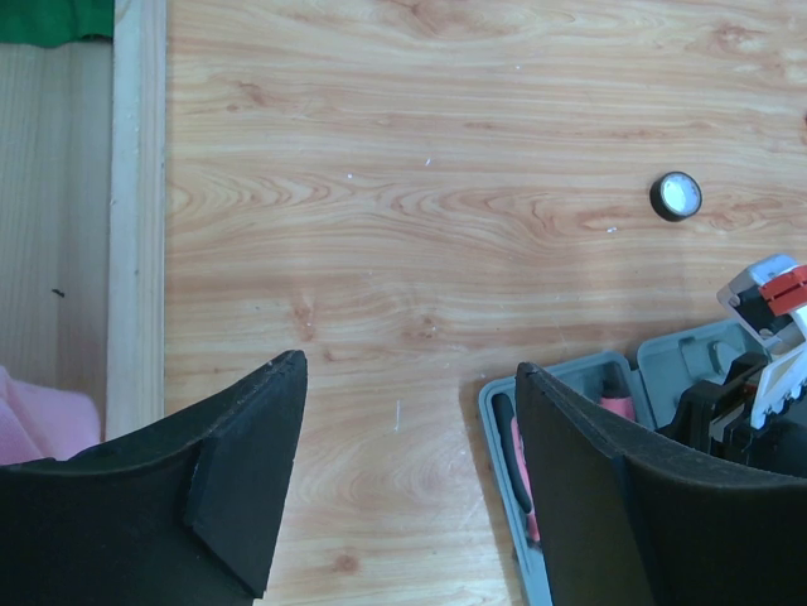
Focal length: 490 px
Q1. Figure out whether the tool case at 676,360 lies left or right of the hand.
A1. I'd say right.

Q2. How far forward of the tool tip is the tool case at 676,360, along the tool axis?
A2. Approximately 14.5 centimetres.

